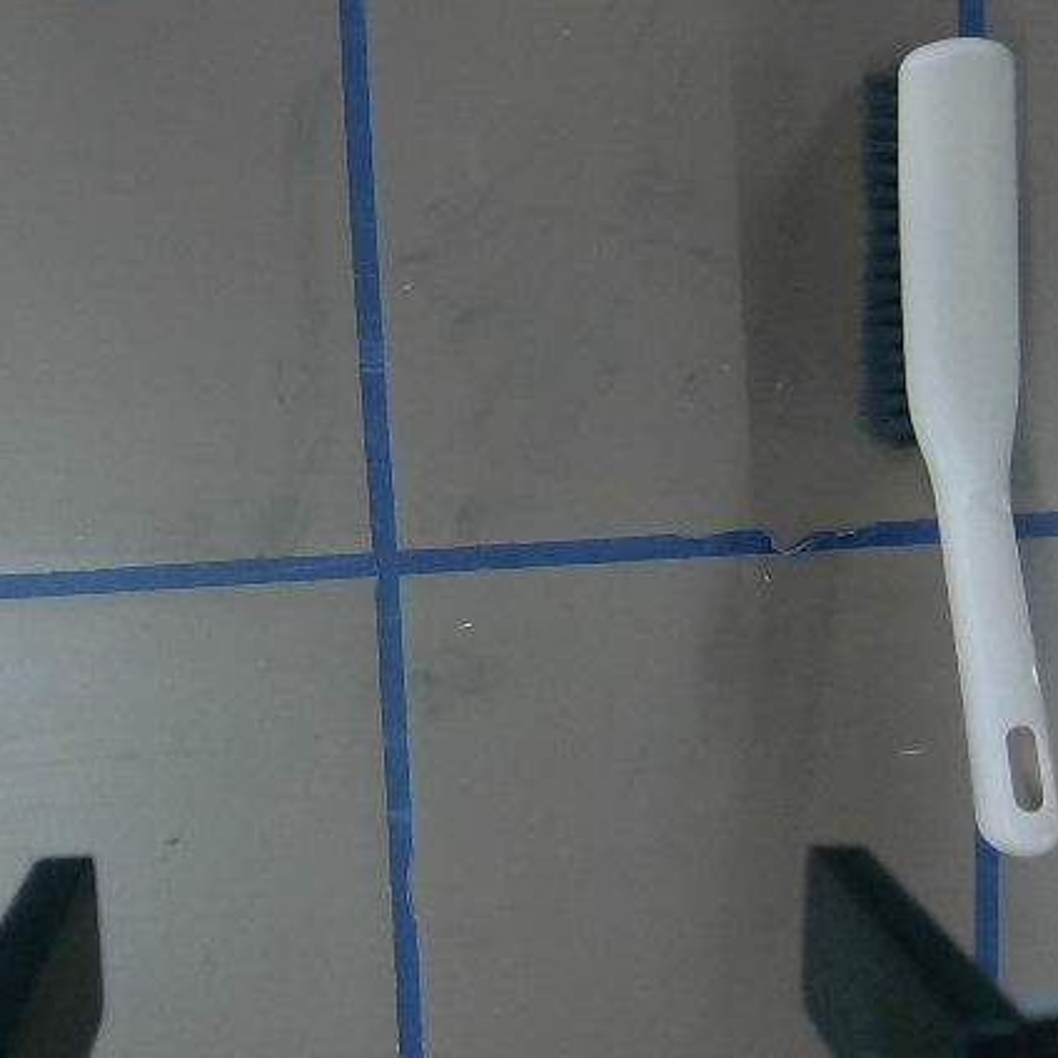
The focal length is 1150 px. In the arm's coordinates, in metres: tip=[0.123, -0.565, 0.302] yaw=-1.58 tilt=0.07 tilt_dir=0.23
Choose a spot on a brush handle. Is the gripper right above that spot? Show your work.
Brush handle: pixel (956, 83)
Going straight down, the gripper lands at: (406, 586)
Offset right in the picture ≈ 0.189 m
Offset up in the picture ≈ 0.177 m
Picture right, in the arm's axes = (cos(yaw), sin(yaw)) = (cos(-1.58), sin(-1.58)) = (-0.009, -1.000)
Picture up, in the arm's axes = (-sin(yaw), cos(yaw)) = (1.000, -0.009)
Move = offset right × picture right + offset up × picture up = 0.189 × (-0.009, -1.000) + 0.177 × (1.000, -0.009) = (0.175, -0.191) m
Target = tip + move = (0.123, -0.565) + (0.175, -0.191) = (0.298, -0.756) m
Length of the move = √(0.175² + (-0.191)²) = 0.259 m
Lined up (within 0.02 m)? 0.259 ≥ 0.02, so no
